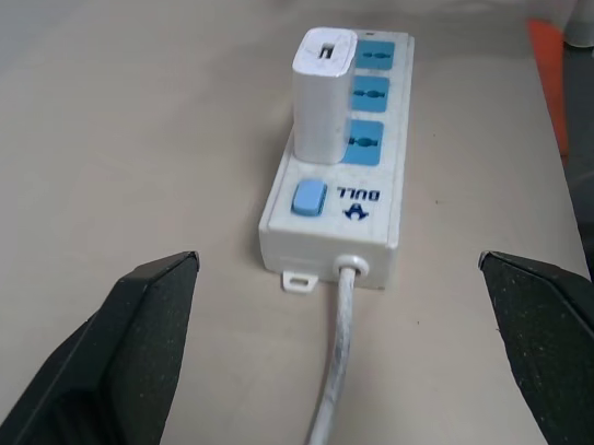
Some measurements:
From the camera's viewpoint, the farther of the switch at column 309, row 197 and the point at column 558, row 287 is the switch at column 309, row 197.
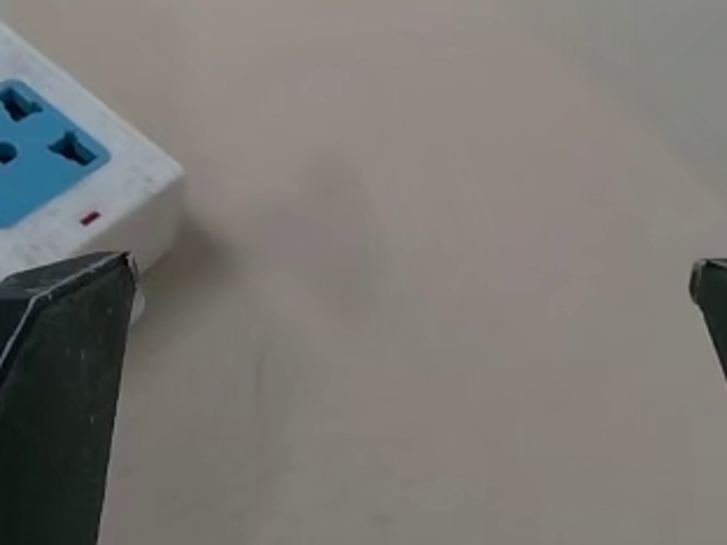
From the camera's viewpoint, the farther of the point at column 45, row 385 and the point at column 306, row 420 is the point at column 306, row 420.
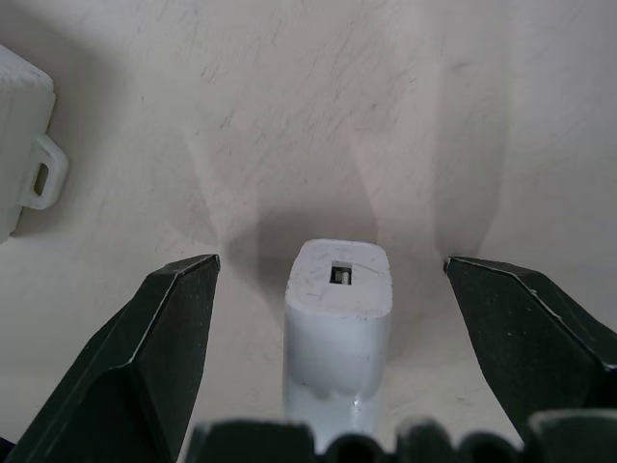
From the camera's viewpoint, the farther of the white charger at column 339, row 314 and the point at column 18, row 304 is the point at column 18, row 304.
